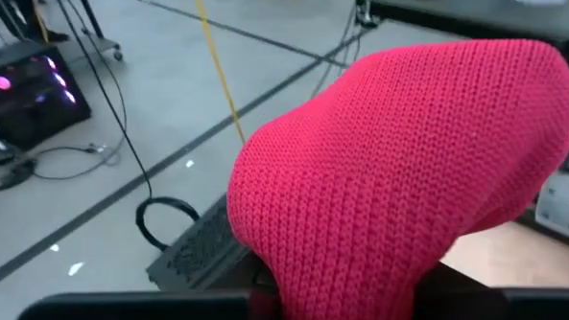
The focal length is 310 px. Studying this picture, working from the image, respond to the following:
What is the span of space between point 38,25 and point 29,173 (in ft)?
4.83

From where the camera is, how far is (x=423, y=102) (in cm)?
6.4

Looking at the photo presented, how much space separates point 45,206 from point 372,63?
6.416 ft

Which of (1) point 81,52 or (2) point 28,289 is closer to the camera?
(2) point 28,289

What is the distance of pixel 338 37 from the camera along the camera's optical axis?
2974 mm

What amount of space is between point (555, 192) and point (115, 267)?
4.801 ft

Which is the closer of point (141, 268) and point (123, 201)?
point (141, 268)

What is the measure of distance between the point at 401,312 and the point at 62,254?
1.69m

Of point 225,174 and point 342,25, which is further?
point 342,25

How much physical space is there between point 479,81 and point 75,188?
6.461 feet

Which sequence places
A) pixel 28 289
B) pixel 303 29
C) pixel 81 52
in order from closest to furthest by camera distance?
pixel 28 289 → pixel 81 52 → pixel 303 29

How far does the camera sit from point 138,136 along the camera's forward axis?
6.460ft

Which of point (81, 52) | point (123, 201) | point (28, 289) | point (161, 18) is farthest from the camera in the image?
point (161, 18)

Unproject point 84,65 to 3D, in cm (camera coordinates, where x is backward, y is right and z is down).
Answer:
(-268.0, -170.3, -80.6)

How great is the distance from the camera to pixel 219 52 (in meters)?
2.83

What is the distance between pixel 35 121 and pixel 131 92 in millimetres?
643

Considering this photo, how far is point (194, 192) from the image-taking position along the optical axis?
1614 mm

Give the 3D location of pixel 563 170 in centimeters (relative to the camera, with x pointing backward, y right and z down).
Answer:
(-45.5, 42.1, 1.5)

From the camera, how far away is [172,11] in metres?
3.61

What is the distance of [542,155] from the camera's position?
66 millimetres

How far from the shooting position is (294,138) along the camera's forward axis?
0.239 ft

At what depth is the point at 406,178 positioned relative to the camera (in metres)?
0.06

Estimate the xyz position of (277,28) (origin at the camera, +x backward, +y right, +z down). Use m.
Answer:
(-3.181, -0.067, -1.338)
